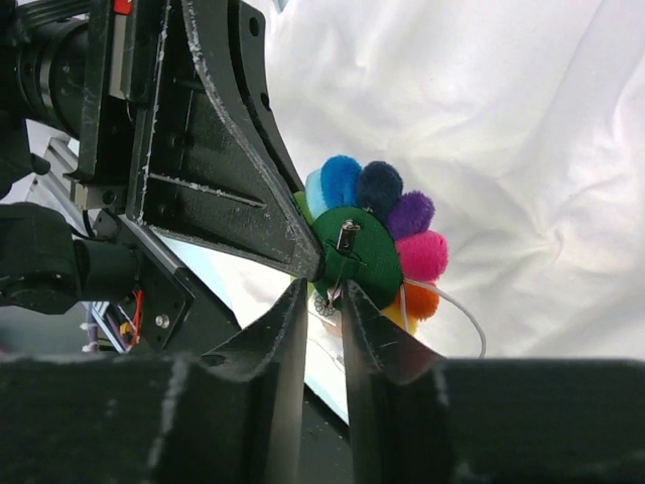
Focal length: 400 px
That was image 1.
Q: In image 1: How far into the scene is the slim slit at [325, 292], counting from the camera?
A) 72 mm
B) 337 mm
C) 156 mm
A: C
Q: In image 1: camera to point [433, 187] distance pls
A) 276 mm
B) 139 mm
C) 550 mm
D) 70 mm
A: A
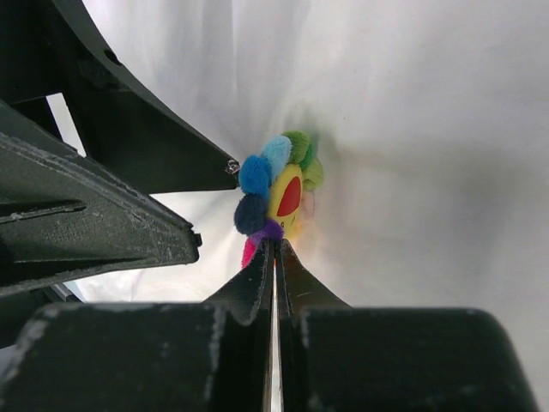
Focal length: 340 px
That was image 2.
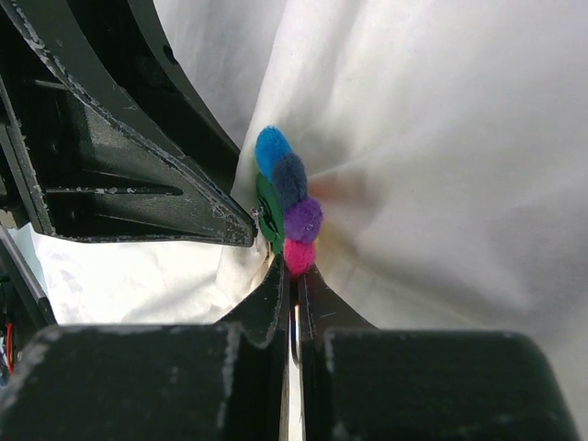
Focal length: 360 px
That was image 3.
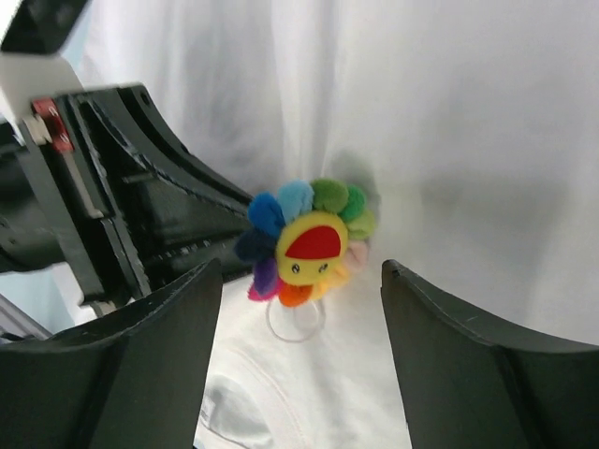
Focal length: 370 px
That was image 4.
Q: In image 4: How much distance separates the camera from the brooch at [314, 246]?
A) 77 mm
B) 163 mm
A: B
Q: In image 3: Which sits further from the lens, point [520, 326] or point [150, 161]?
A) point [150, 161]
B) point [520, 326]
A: A
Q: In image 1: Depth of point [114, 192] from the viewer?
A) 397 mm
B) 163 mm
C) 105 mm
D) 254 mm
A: B
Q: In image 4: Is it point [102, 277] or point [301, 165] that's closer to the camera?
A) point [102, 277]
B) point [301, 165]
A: A
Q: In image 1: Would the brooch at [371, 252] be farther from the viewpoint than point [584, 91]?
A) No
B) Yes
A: A
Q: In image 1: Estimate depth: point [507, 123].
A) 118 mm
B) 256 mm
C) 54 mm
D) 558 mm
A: B
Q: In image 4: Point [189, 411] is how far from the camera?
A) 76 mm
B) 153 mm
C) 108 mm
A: C
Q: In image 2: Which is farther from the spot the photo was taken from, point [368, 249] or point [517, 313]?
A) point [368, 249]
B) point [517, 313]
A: A
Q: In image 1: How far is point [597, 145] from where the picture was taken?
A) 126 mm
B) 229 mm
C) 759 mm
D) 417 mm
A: B
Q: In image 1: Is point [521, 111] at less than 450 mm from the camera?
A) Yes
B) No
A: A
